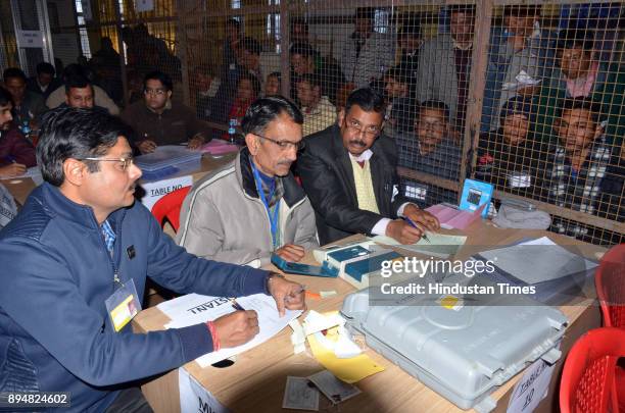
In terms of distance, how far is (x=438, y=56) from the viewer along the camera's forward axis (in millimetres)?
2926

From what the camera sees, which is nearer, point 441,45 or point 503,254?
point 503,254

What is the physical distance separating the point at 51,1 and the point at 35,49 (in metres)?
0.88

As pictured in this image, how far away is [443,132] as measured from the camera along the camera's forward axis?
2801 millimetres

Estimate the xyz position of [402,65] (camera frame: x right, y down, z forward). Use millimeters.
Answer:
(600, -936, 2996)

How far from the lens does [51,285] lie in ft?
3.84

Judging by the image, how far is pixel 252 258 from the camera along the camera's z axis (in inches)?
79.7

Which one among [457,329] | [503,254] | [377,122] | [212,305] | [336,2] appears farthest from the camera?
[336,2]

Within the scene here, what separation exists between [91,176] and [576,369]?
4.52 feet

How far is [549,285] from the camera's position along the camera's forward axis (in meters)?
1.75

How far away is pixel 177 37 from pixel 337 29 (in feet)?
6.67

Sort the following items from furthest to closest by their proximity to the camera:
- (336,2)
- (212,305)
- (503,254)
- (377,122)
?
(336,2), (377,122), (503,254), (212,305)

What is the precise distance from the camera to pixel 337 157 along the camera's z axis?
253 cm

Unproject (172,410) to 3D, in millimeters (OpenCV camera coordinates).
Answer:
(-445, 647, 1429)

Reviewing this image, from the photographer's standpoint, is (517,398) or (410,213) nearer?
(517,398)

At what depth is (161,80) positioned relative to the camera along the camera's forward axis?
14.4 ft

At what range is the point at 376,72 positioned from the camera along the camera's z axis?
318 cm

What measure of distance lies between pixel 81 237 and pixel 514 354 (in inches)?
49.2

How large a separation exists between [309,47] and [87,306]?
2.85m

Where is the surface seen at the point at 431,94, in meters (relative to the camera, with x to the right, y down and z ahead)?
(0.77, -0.72, 2.90)

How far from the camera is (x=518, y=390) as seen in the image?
1311 millimetres

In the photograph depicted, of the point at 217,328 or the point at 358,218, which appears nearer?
the point at 217,328

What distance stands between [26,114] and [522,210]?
6.33 metres
